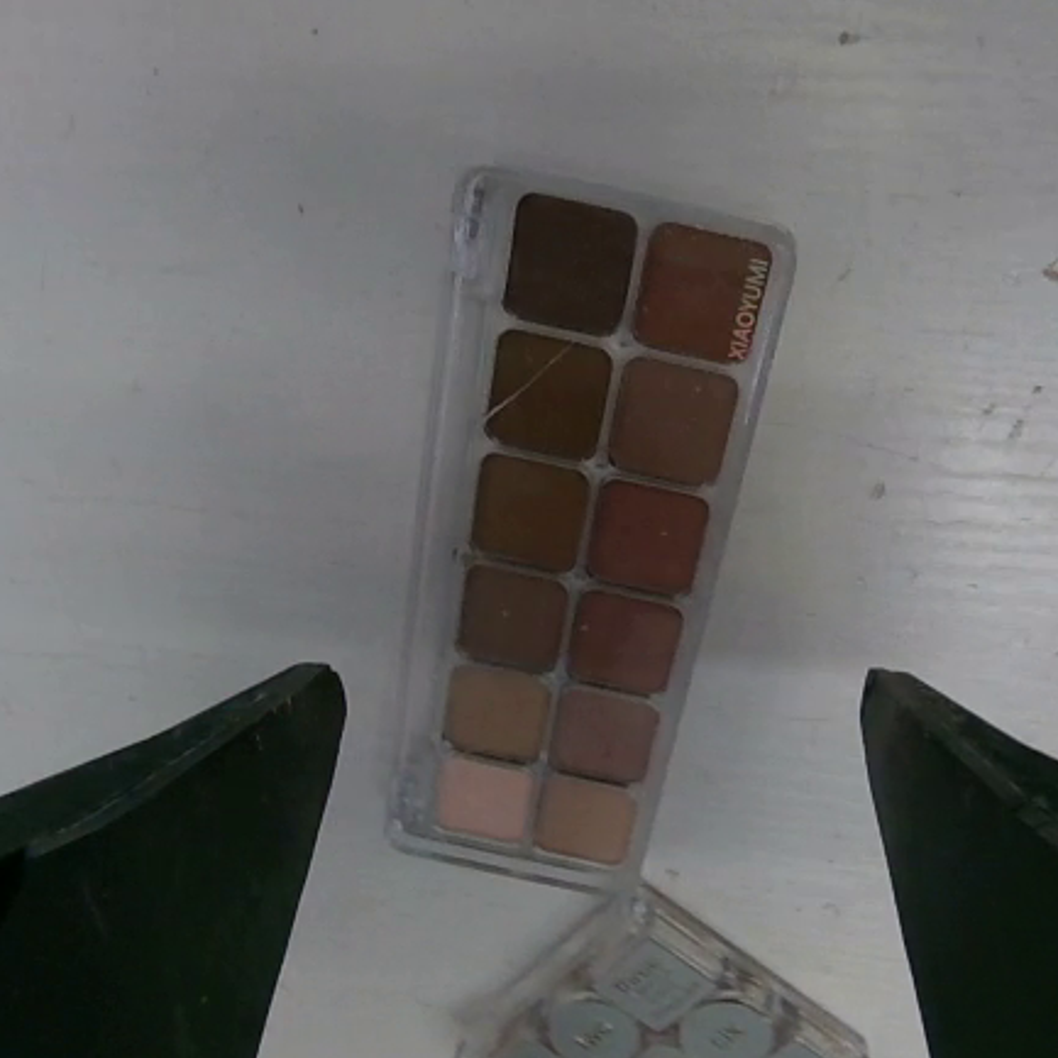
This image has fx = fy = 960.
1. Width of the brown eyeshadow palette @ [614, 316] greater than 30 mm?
Yes
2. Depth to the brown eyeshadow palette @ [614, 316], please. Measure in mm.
The camera is 156 mm from the brown eyeshadow palette @ [614, 316].
